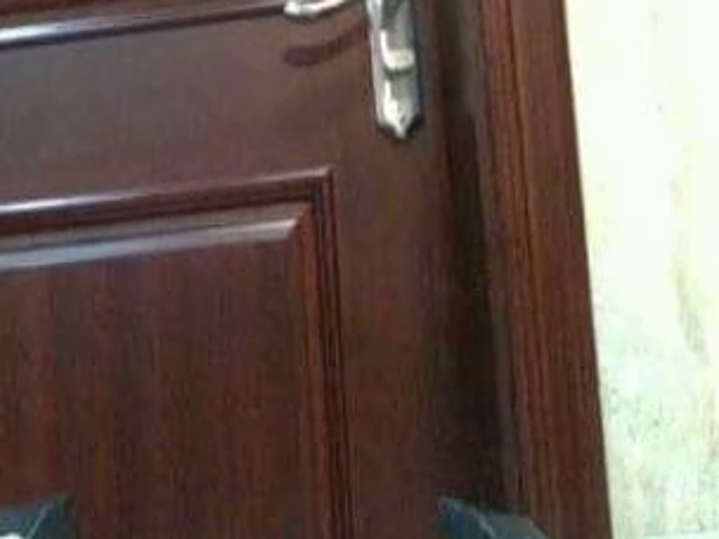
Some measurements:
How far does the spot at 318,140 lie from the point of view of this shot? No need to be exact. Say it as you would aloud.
seventy-four centimetres

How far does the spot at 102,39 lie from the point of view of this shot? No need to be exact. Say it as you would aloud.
seventy-two centimetres

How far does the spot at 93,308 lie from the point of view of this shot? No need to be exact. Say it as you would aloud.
seventy centimetres

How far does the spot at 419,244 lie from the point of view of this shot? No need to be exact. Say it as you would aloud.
seventy-four centimetres

